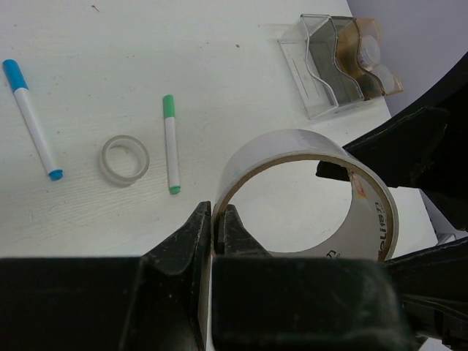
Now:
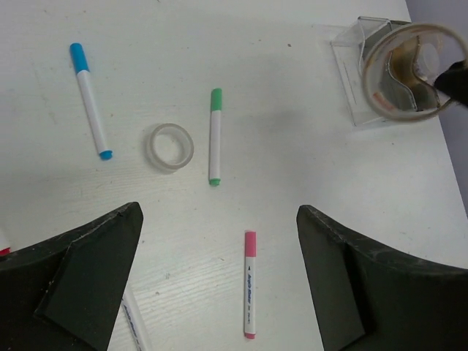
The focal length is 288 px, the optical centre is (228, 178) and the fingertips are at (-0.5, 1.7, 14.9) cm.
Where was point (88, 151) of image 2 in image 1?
[36, 173]
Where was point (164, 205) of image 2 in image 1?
[125, 218]
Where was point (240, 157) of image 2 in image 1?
[199, 162]
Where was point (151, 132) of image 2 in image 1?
[103, 146]
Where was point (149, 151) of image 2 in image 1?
[102, 165]
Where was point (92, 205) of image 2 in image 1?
[46, 228]
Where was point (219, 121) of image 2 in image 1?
[173, 128]
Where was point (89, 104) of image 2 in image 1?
[31, 123]
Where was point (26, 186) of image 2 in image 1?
out of view
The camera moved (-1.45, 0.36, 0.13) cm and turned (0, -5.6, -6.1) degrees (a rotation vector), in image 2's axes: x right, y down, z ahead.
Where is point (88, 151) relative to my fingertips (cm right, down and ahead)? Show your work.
Match in image 1: (36, 173)
Lens distortion: small, but there's too little parallax to triangulate reliably
Depth by eye ≈ 28.7 cm
Right of the camera = (x - centre x) * depth / focal length = (88 - 228) * 28.7 / 288 = -14.0 cm
Down from the camera = (y - centre y) * depth / focal length = (151 - 178) * 28.7 / 288 = -2.7 cm
Offset = (right, down, depth) - fingertips = (-14.0, -2.7, 28.7) - (-0.5, 1.7, 14.9) = (-13.5, -4.4, 13.8) cm
Would the fingertips close on that exact spot? no
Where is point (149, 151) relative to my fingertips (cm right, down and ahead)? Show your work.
Match in image 1: (102, 165)
Lens distortion: small
Corrected for the turn = (102, 165) rotated by (0, 5.6, 6.1) degrees = (136, 154)
Parallax in x = 136 - 149 = -13 px
Pixels from centre = 136 - 228 = -92 px
Depth = (focal length * move right - pixels from centre * move ahead) / parallax = (288 * (-1.45) - (-92) * 0.13) / (-13) = (-417.6 - (-11.96)) / (-13) = -405.64 / (-13) = 31.2 cm
Right of the camera = (x - centre x) * depth / focal length = (149 - 228) * 31.2 / 288 = -8.6 cm
Down from the camera = (y - centre y) * depth / focal length = (151 - 178) * 31.2 / 288 = -2.9 cm
Offset = (right, down, depth) - fingertips = (-8.6, -2.9, 31.2) - (-0.5, 1.7, 14.9) = (-8.1, -4.6, 16.3) cm
Would the fingertips close on that exact spot? no
